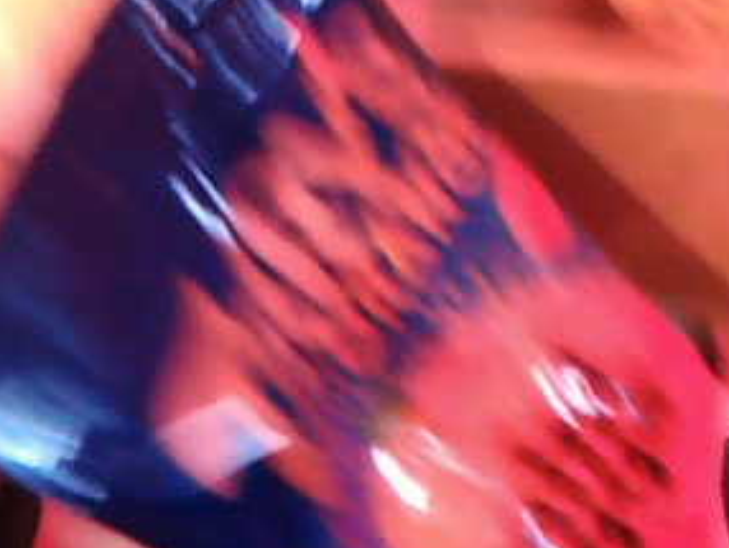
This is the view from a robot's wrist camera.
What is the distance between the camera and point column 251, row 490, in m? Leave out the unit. 0.12
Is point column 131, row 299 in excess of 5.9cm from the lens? Yep
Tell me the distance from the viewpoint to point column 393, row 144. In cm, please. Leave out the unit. 15
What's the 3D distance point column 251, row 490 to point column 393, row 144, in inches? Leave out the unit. 2
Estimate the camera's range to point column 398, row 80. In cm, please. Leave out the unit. 15
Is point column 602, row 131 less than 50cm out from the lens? Yep
